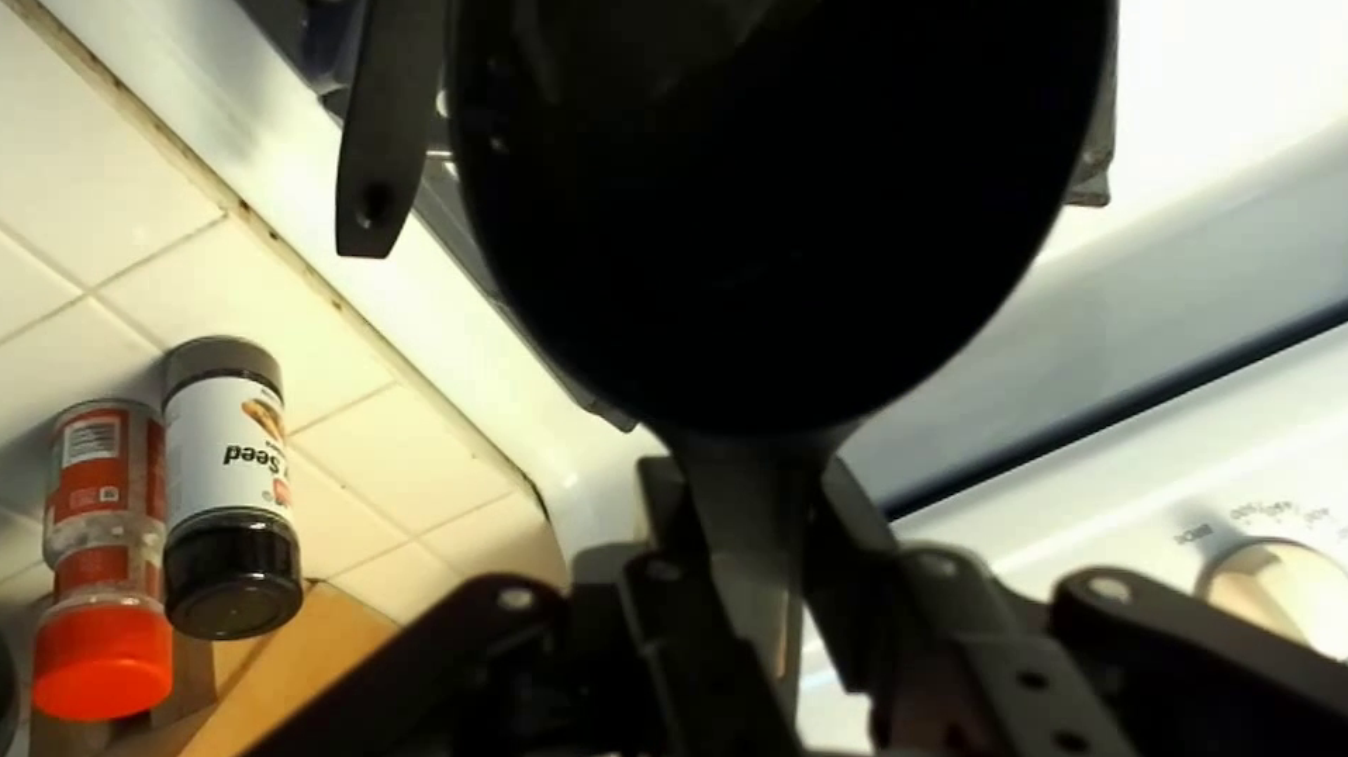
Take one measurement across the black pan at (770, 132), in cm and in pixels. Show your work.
Real span: about 8.0 cm
Edge pixels: (472, 223), (1051, 223)
Span in the image = 1051 - 472 = 579 px
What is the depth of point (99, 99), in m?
0.31
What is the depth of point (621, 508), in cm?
51.0
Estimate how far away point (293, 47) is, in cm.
32.0
